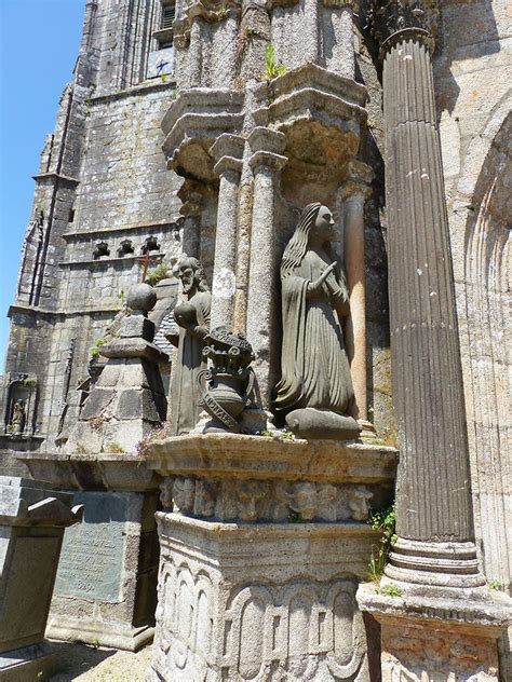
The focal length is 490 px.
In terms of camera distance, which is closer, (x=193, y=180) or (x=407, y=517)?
(x=407, y=517)

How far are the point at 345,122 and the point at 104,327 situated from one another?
16709 mm

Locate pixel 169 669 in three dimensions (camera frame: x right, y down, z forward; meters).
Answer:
(-0.55, 2.10, 3.11)

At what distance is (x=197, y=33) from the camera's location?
14.7 feet

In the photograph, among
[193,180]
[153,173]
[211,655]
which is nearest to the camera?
[211,655]

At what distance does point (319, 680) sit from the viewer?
2877 millimetres

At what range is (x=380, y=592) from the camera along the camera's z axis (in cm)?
287

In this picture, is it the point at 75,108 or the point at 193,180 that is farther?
the point at 75,108

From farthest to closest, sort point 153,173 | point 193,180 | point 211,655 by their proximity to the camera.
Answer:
point 153,173 → point 193,180 → point 211,655

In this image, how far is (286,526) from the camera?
290 cm

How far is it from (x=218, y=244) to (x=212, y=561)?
7.28 ft

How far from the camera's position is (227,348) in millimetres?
2984

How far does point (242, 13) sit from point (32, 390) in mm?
17809

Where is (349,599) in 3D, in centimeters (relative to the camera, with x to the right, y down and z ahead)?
(59, 163, 307)

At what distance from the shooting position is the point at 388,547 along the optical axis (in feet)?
10.5

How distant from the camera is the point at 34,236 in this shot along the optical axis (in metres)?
21.1

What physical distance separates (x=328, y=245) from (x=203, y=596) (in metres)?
2.61

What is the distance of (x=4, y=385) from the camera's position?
18766 mm

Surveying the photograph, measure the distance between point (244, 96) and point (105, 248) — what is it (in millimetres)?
17678

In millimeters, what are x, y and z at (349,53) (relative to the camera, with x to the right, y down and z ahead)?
(787, -2425, 4109)

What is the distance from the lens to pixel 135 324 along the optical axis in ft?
18.1

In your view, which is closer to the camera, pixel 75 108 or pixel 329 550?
pixel 329 550

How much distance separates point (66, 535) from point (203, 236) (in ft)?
10.2
